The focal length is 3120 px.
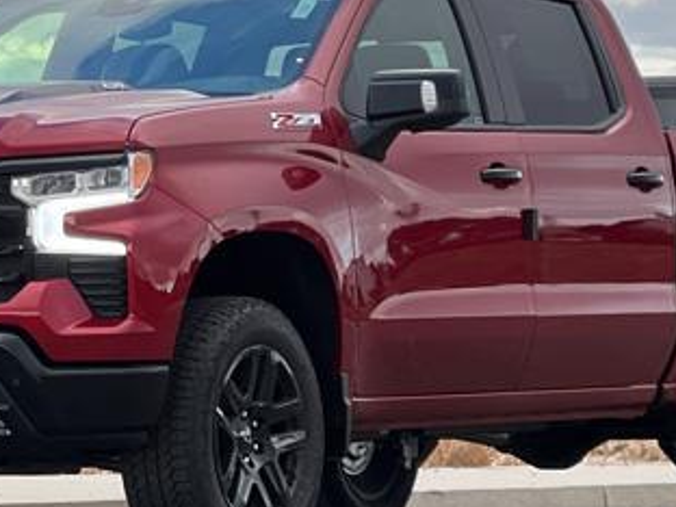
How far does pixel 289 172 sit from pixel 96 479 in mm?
5891

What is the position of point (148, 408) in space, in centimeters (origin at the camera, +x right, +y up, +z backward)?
(-62, -50, -1014)

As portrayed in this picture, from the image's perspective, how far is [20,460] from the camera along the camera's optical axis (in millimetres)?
10445

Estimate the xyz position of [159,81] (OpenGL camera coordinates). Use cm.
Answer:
(-65, 62, -1128)

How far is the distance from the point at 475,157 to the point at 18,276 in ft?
7.28

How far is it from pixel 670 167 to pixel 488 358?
4.84 ft

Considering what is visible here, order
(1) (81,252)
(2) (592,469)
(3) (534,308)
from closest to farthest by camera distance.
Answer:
(1) (81,252) < (3) (534,308) < (2) (592,469)

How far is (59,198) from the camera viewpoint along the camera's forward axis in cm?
1006

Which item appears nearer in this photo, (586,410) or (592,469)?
(586,410)

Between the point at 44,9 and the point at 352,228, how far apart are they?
1954mm

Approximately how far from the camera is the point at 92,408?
1004 centimetres

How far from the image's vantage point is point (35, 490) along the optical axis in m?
15.2

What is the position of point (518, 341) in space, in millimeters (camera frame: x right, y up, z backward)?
(684, -332, -11824)

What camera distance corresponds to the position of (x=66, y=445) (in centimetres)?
1011

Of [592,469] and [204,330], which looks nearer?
[204,330]

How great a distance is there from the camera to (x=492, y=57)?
12.2m

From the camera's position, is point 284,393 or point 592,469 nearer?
point 284,393

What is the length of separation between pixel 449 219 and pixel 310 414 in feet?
3.52

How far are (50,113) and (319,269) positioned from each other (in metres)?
1.23

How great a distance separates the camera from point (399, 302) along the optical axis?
11.2 m

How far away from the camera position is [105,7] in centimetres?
1192

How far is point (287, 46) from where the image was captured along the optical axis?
37.1ft

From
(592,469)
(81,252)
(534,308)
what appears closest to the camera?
(81,252)
